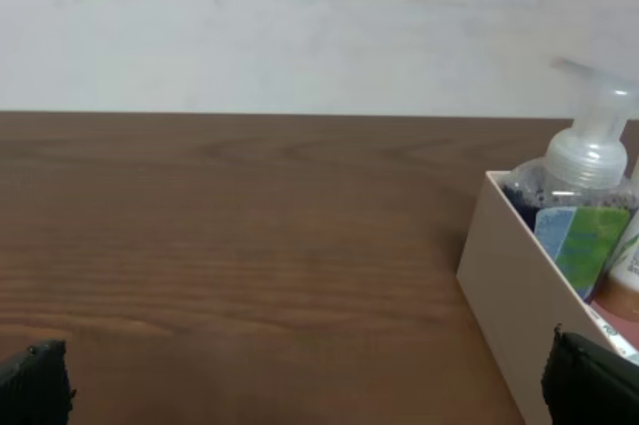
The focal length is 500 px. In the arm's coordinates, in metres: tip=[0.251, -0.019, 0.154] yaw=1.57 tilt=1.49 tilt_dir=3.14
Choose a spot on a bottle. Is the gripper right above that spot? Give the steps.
Bottle: pixel (568, 193)
Spot straight below the gripper: below the picture
Offset right in the picture: about 0.162 m
Offset up in the picture: about 0.182 m
Picture right, in the arm's axes = (cos(yaw), sin(yaw)) = (cos(1.57), sin(1.57)) = (0.001, 1.000)
Picture up, in the arm's axes = (-sin(yaw), cos(yaw)) = (-1.000, 0.001)
Move = offset right * picture right + offset up * picture up = 0.162 * (0.001, 1.000) + 0.182 * (-1.000, 0.001) = (-0.182, 0.162) m
Target = tip + move = (0.251, -0.019) + (-0.182, 0.162) = (0.069, 0.143) m
Distance to move = sqrt((-0.182)^2 + 0.162^2) = 0.244 m
Lined up (within 0.02 m)? 0.244 >= 0.02, so no
